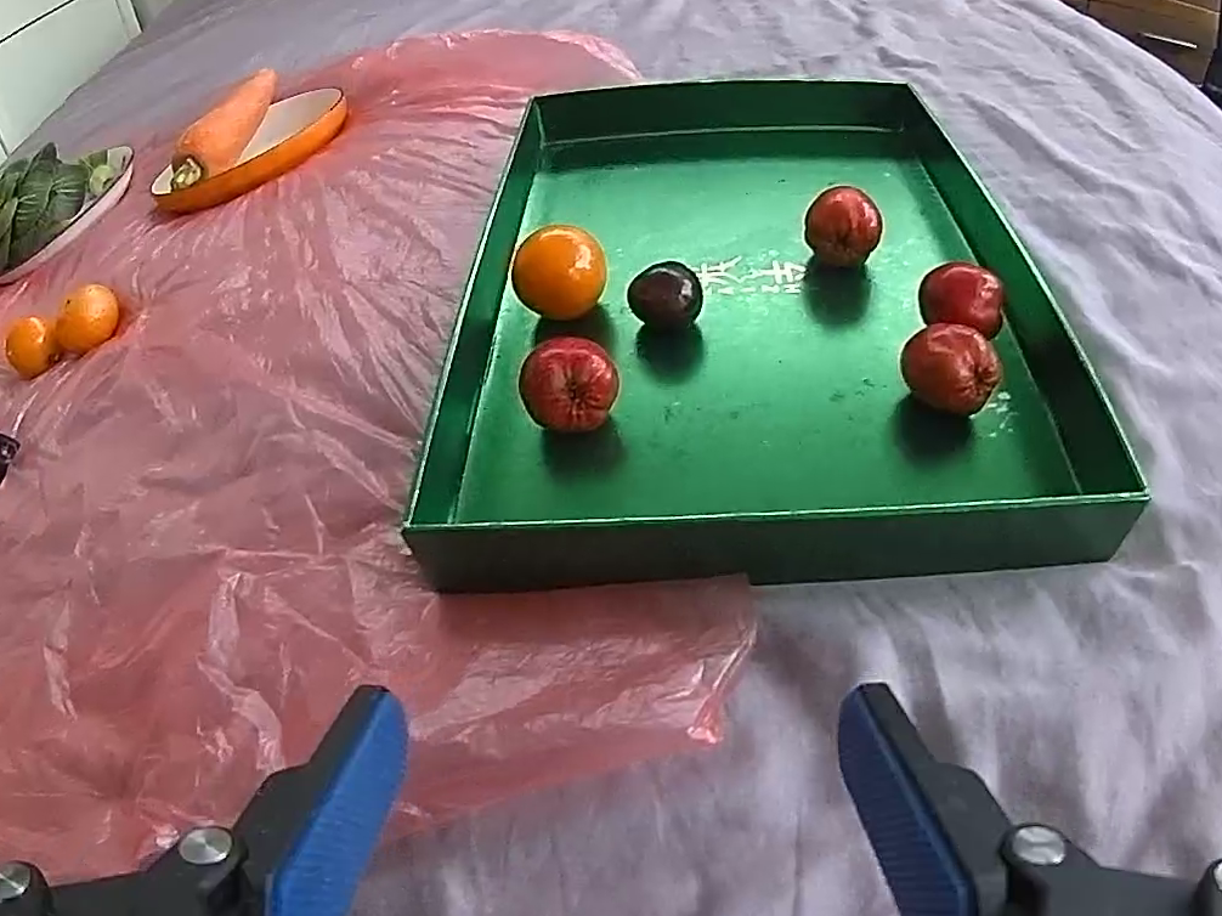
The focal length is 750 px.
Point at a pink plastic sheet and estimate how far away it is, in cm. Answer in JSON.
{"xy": [80, 667], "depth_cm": 21.6}
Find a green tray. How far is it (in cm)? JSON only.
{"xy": [768, 447], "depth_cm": 24.6}
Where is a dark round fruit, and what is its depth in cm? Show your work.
Pixel: (667, 294)
Opposite edges: (627, 295), (702, 295)
Size in the image = 702 − 627 = 75 px
Actual size ≈ 2.8 cm
Depth = focal length × actual size ÷ size in the image = 750 × 2.8 ÷ 75 = 28.0 cm
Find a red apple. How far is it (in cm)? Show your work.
Pixel: (566, 382)
Opposite edges: (519, 384), (618, 384)
Size in the image = 618 − 519 = 99 px
Actual size ≈ 3.3 cm
Depth = focal length × actual size ÷ size in the image = 750 × 3.3 ÷ 99 = 25.0 cm
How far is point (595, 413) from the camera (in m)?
0.249
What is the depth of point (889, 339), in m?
0.272
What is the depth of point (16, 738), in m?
0.199
